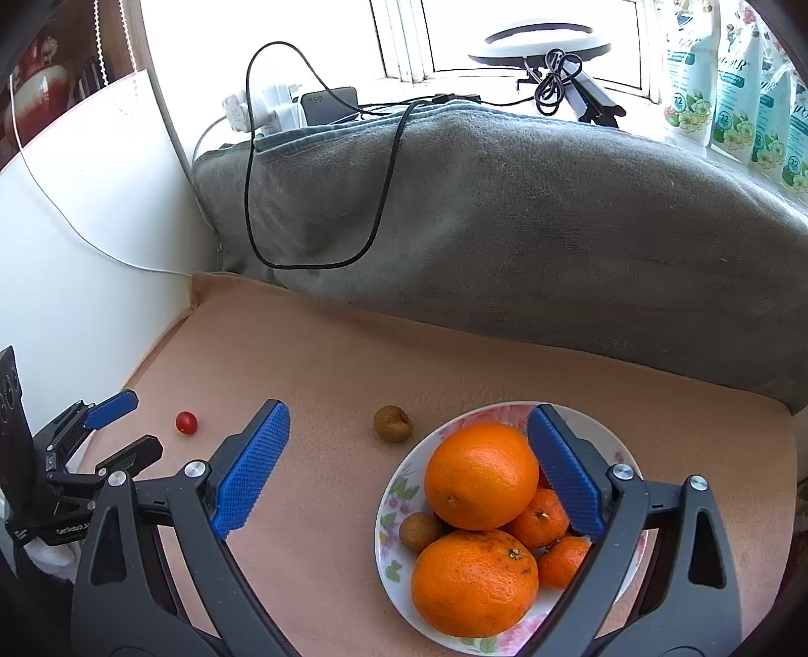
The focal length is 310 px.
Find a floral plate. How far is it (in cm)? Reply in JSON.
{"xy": [397, 493], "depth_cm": 18.0}
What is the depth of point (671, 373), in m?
0.200
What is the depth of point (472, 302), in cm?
22.6
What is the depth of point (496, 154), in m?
0.157
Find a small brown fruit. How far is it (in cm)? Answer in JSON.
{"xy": [393, 423], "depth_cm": 22.1}
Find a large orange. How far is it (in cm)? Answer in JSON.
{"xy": [480, 475], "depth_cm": 13.2}
